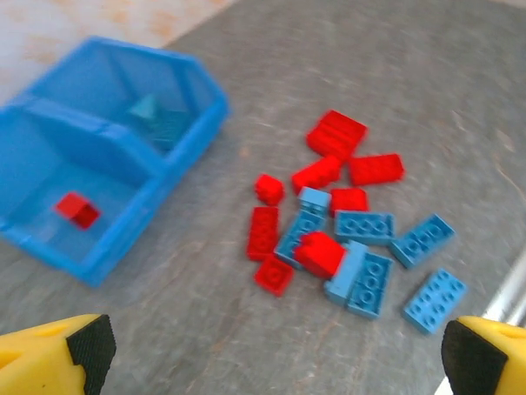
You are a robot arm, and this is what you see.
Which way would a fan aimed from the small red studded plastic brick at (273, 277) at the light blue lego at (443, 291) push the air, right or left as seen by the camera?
right
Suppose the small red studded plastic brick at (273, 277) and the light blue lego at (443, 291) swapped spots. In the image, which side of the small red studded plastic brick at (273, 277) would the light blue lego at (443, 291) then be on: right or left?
left
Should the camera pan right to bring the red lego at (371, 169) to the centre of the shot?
yes
